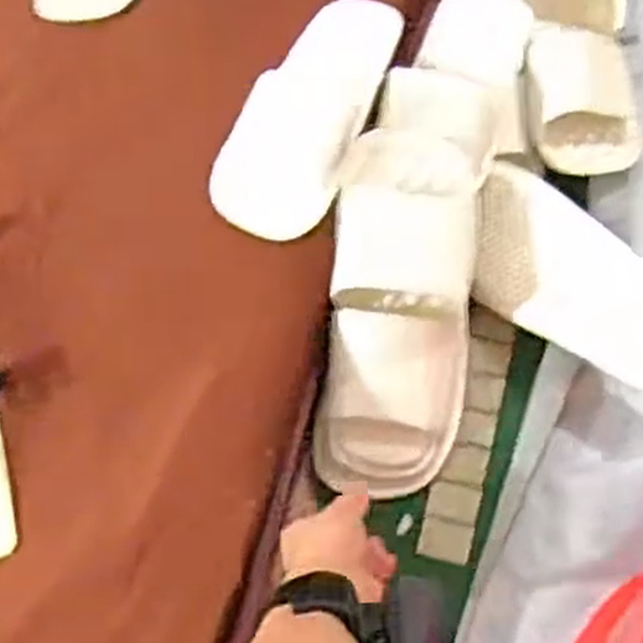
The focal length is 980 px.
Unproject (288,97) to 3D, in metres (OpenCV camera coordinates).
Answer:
(-0.027, -0.181, 0.786)

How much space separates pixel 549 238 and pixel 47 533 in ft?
1.481

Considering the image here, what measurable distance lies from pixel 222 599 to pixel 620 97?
1.780ft

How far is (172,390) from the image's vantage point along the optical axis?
2.441 feet

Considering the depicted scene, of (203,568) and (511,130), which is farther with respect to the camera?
(511,130)

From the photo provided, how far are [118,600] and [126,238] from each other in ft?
0.950

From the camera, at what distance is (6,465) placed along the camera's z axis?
74.0 centimetres

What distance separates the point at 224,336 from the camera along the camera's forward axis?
2.487 feet

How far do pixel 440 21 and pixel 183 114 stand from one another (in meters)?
0.250

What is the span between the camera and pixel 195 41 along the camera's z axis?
2.929 ft

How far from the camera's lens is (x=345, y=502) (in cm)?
70.2

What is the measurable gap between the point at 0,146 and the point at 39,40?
0.122 metres

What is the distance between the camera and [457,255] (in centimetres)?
78.9

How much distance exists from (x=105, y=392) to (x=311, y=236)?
0.200m

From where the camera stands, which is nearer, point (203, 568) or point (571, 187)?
point (203, 568)

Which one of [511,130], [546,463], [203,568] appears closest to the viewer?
[203,568]

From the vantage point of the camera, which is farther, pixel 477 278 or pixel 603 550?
pixel 477 278

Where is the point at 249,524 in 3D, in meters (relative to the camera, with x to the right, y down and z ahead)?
(-0.051, 0.144, 0.703)

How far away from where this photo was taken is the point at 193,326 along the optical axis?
76.5 cm

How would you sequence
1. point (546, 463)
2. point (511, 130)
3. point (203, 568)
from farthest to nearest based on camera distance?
point (511, 130) > point (546, 463) > point (203, 568)

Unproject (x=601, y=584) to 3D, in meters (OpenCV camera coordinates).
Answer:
(0.209, 0.196, 0.732)

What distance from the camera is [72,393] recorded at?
0.751 metres

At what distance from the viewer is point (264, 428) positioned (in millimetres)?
726
